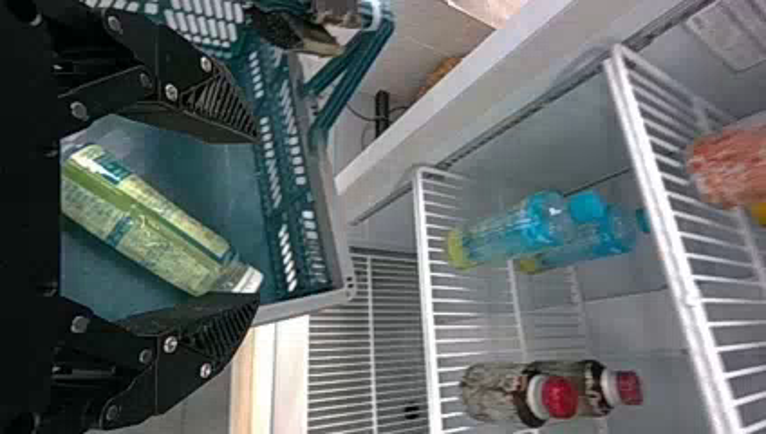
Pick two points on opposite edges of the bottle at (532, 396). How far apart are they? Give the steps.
Real span ≈ 12.7 cm
Edges: (461, 396), (577, 396)
Span in the image = 577 - 461 = 116 px
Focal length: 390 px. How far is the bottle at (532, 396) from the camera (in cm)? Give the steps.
Distance = focal length · real span / span in the image = 390 · 12.7 / 116 = 42.7 cm
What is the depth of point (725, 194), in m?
0.320
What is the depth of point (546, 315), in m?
0.655
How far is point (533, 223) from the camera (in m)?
0.421
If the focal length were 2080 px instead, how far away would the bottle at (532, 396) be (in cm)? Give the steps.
Distance = focal length · real span / span in the image = 2080 · 12.7 / 116 = 227.7 cm
